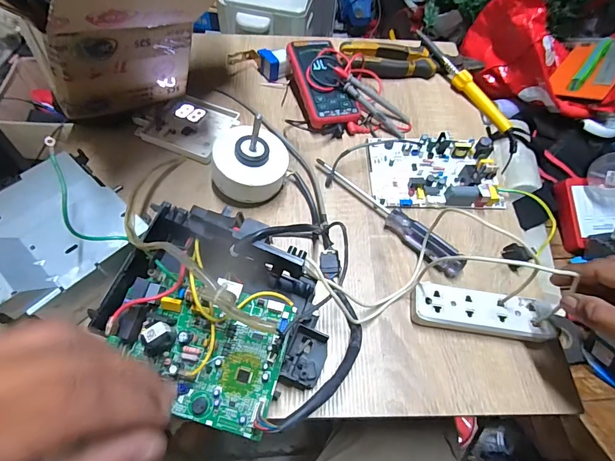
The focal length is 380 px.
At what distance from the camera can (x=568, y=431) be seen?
667 mm

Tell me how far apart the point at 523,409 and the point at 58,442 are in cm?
40.0

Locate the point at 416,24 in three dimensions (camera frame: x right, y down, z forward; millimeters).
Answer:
(360, -680, 1239)

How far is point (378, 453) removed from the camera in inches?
18.44

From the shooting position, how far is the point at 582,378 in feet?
2.30

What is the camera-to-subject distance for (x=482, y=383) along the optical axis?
381 millimetres

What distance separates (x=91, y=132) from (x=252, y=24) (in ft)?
2.39

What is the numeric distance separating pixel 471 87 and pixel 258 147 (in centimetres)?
36.0

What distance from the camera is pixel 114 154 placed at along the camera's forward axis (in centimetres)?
50.2

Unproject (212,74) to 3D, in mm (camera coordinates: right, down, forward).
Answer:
(-150, -247, 596)

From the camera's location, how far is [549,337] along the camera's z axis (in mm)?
384

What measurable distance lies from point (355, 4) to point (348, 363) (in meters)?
1.75

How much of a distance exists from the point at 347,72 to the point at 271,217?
0.824 feet

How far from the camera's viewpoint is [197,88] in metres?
0.57

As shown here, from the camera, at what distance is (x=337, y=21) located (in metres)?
1.79

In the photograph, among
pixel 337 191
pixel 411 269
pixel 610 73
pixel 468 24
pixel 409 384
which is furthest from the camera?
pixel 468 24

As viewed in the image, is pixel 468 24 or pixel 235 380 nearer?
pixel 235 380

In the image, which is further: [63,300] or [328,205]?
[328,205]

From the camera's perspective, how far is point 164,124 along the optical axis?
0.52 meters

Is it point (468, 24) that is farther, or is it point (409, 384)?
point (468, 24)

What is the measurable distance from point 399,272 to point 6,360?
1.198ft

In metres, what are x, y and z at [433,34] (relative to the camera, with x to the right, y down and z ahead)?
(0.389, -0.604, 1.157)

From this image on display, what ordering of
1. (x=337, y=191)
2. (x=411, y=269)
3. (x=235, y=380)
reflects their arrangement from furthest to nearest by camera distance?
(x=337, y=191)
(x=411, y=269)
(x=235, y=380)
